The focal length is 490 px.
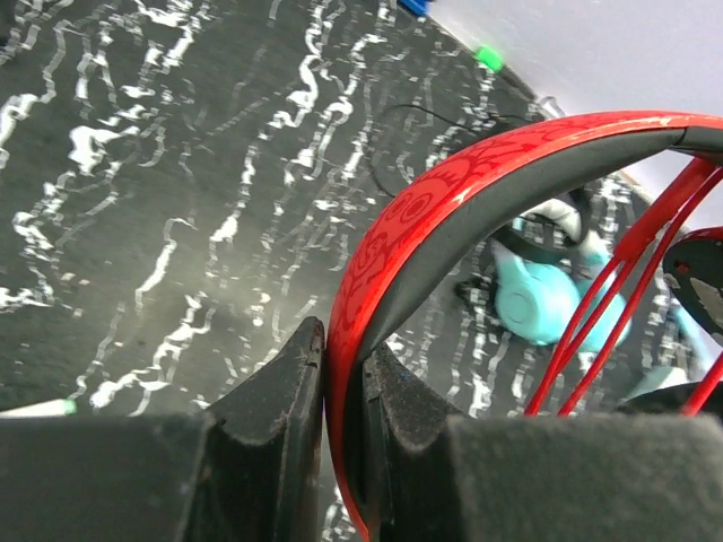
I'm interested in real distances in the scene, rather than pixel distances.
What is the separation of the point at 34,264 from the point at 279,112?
250 millimetres

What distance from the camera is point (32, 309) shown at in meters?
0.343

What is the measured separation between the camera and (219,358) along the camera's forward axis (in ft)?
1.325

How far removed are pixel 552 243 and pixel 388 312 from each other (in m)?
0.577

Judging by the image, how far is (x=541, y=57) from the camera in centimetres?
61.7

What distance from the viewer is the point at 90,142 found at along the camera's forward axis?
37.9 centimetres

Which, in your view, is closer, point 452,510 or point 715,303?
point 452,510

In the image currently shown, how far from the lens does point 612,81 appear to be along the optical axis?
618mm

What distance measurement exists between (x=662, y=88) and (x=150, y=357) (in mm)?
651

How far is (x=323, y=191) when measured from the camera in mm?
479

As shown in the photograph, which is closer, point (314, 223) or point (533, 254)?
point (314, 223)

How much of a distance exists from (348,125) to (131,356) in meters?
0.303

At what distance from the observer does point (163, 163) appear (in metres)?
0.406

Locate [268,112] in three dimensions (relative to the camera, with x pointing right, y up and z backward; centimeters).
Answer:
(-8.9, 15.1, -46.2)

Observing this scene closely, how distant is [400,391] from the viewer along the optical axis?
9.1cm

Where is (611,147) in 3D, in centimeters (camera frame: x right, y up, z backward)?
(5.7, 2.8, -11.3)

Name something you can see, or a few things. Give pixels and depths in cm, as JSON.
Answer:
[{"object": "patterned red headband", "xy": [511, 158], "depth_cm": 10.9}]

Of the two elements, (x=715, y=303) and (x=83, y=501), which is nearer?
(x=83, y=501)
